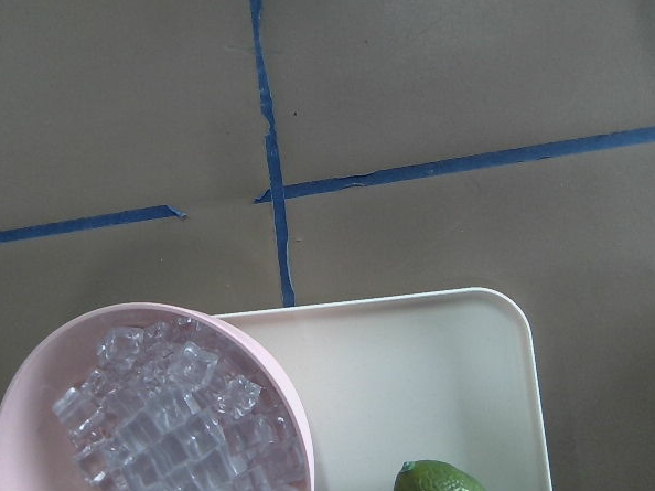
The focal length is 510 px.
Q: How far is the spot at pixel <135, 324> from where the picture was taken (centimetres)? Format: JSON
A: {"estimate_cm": 34}
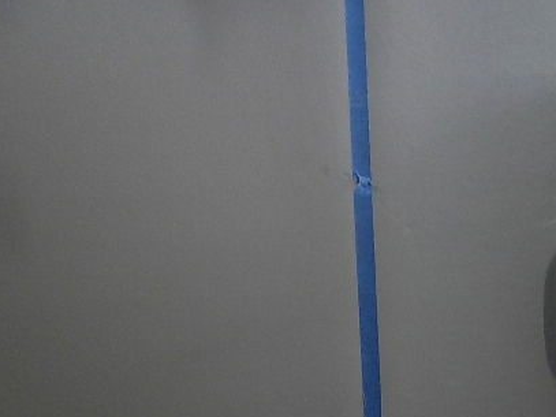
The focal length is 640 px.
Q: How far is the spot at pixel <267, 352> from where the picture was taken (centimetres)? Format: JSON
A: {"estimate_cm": 34}
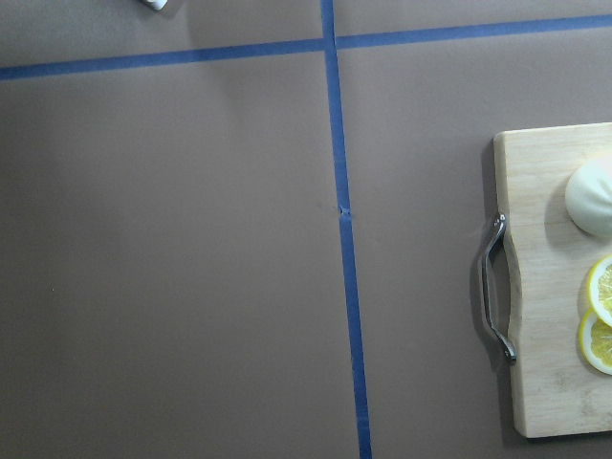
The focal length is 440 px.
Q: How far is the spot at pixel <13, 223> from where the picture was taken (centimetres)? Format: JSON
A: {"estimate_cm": 35}
